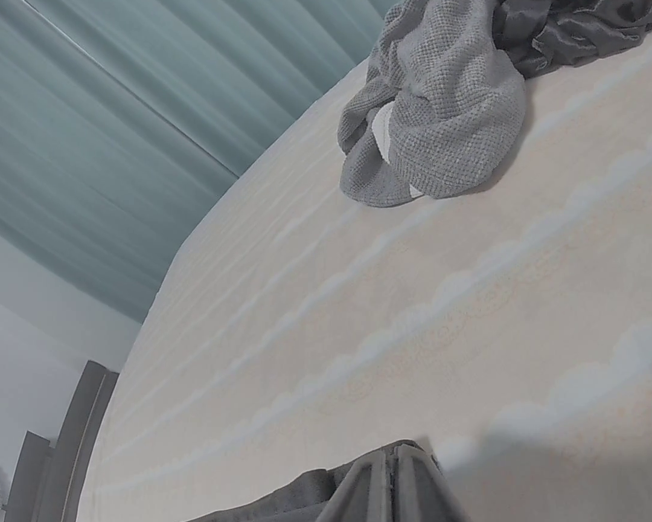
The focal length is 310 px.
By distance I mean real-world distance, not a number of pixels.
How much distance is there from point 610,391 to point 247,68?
153.9 cm

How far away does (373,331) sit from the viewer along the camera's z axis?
181 millimetres

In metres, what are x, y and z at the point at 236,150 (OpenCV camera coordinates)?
(-0.445, -0.535, 1.508)

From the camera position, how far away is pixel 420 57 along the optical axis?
0.623ft

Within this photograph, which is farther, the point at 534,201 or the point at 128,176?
the point at 128,176

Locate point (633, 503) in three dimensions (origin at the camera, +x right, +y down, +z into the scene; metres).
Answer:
(0.089, 0.072, 0.048)

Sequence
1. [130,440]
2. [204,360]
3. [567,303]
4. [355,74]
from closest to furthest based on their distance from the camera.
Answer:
[567,303] < [204,360] < [130,440] < [355,74]

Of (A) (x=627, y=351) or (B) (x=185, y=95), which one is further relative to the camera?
(B) (x=185, y=95)

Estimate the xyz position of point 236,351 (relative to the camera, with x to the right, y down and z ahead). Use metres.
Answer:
(-0.094, 0.091, 0.315)

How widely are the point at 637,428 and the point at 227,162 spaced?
169.0cm

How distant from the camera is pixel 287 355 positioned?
0.237 m

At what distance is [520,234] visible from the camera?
0.460 ft

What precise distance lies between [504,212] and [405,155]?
75 millimetres

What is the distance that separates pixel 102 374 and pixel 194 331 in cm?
222.8

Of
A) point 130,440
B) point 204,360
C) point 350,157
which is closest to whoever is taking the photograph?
point 350,157

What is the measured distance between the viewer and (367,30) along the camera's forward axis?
3.727ft

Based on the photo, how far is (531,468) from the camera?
7.9 cm

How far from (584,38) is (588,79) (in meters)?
0.038

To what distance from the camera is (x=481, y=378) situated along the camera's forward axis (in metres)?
0.115

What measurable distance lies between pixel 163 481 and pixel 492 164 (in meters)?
0.439

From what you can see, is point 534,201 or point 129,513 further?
point 129,513

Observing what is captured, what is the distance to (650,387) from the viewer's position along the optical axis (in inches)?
2.46

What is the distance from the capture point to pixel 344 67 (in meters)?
1.242
